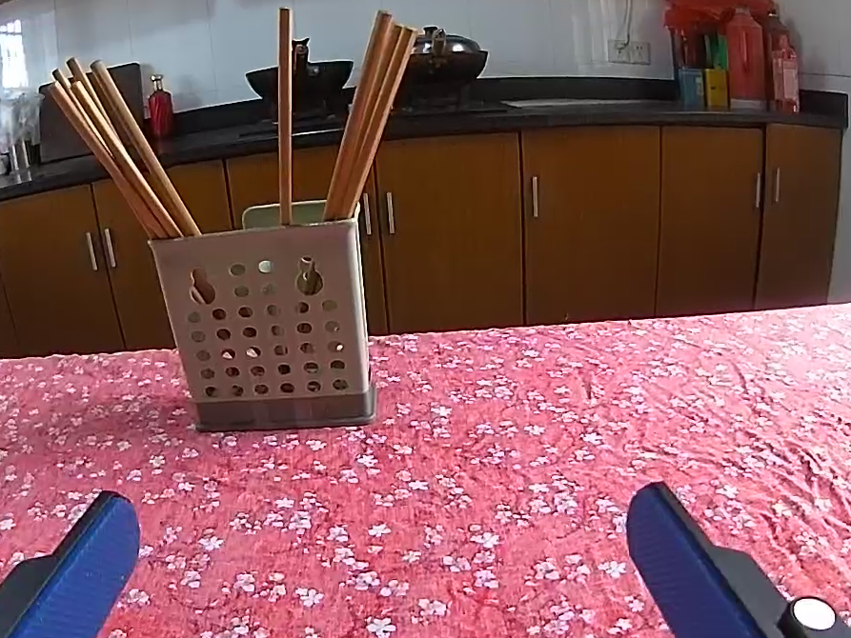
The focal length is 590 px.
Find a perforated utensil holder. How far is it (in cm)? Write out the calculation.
Pixel: (266, 309)
Edge pixels: (175, 340), (364, 320)
Span in the image = √((364 - 175)² + (340 - 320)²) = 190 px
Actual span ≈ 12.7 cm
Distance = focal length × actual span / span in the image = 590 × 12.7 / 190 = 39.4 cm
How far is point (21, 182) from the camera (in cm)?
141.3
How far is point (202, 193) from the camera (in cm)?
142.9
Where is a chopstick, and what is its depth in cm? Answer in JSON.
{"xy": [107, 94], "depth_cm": 28.5}
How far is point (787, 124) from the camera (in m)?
1.404
